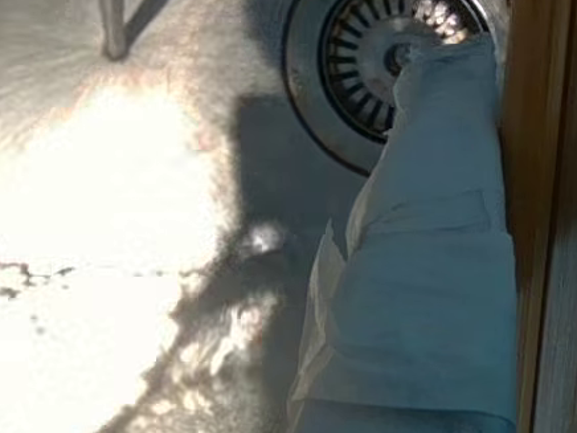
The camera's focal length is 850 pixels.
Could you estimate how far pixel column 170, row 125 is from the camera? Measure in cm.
Approx. 39.1 cm.
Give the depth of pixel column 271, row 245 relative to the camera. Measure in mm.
Approx. 397 mm.
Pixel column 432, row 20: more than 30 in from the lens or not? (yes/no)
No.
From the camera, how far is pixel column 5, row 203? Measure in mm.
Approx. 386 mm.
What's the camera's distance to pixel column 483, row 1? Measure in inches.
Approx. 15.8 in.
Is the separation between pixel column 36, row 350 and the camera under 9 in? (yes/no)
No.
